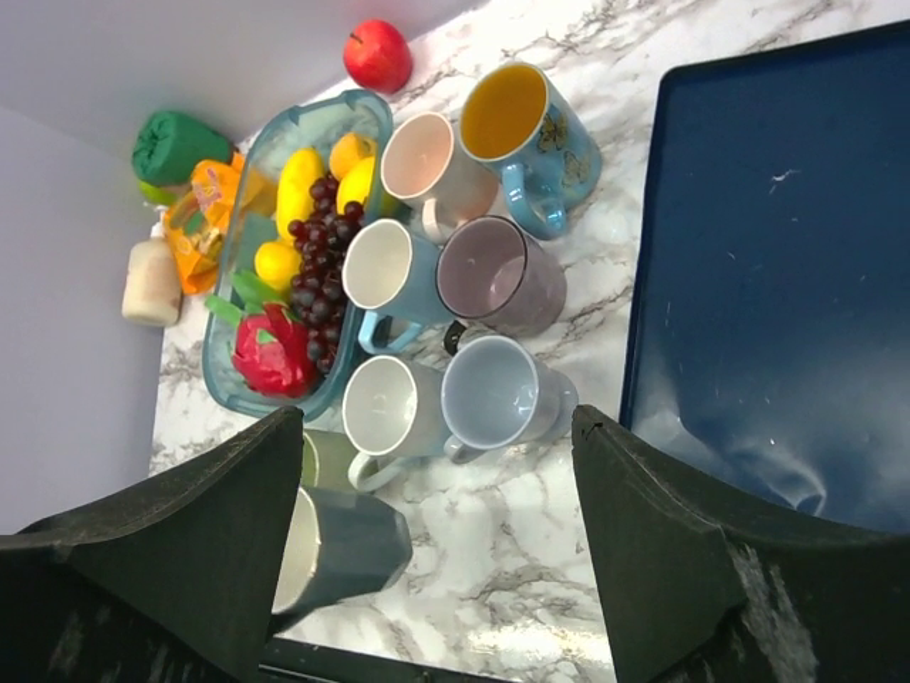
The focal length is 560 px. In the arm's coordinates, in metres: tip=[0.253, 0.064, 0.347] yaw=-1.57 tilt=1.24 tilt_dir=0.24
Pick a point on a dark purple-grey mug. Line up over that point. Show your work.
Dark purple-grey mug: at (498, 281)
Spot straight below the gripper: (705, 475)
Gap right in the image ~ -0.164 m
Gap up in the image ~ 0.191 m
Image right, in the arm's axes = (cos(yaw), sin(yaw)) = (cos(-1.57), sin(-1.57)) = (0.001, -1.000)
Image up, in the arm's axes = (-sin(yaw), cos(yaw)) = (1.000, 0.001)
Move = gap right * image right + gap up * image up = -0.164 * (0.001, -1.000) + 0.191 * (1.000, 0.001) = (0.191, 0.164) m
New position = tip + move = (0.253, 0.064) + (0.191, 0.164) = (0.444, 0.228) m
Length of the move = sqrt(0.191**2 + 0.164**2) = 0.252 m
Lined up before the move (within 0.02 m)? 0.252 >= 0.02, so no
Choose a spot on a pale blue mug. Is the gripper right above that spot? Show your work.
Pale blue mug: at (390, 262)
Spot straight below the gripper: (705, 475)
Gap right in the image ~ -0.232 m
Gap up in the image ~ 0.199 m
Image right, in the arm's axes = (cos(yaw), sin(yaw)) = (cos(-1.57), sin(-1.57)) = (0.001, -1.000)
Image up, in the arm's axes = (-sin(yaw), cos(yaw)) = (1.000, 0.001)
Move = gap right * image right + gap up * image up = -0.232 * (0.001, -1.000) + 0.199 * (1.000, 0.001) = (0.199, 0.232) m
New position = tip + move = (0.253, 0.064) + (0.199, 0.232) = (0.452, 0.296) m
Length of the move = sqrt(0.199**2 + 0.232**2) = 0.306 m
Lined up (within 0.02 m)? 0.306 >= 0.02, so no
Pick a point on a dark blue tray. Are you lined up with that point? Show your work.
Dark blue tray: at (769, 359)
Spot straight below the gripper: (705, 475)
Gap right in the image ~ 0.055 m
Gap up in the image ~ 0.080 m
Image right, in the arm's axes = (cos(yaw), sin(yaw)) = (cos(-1.57), sin(-1.57)) = (0.001, -1.000)
Image up, in the arm's axes = (-sin(yaw), cos(yaw)) = (1.000, 0.001)
Move = gap right * image right + gap up * image up = 0.055 * (0.001, -1.000) + 0.080 * (1.000, 0.001) = (0.080, -0.055) m
New position = tip + move = (0.253, 0.064) + (0.080, -0.055) = (0.333, 0.009) m
Length of the move = sqrt(0.080**2 + (-0.055)**2) = 0.097 m
Lined up (within 0.02 m)? 0.097 >= 0.02, so no
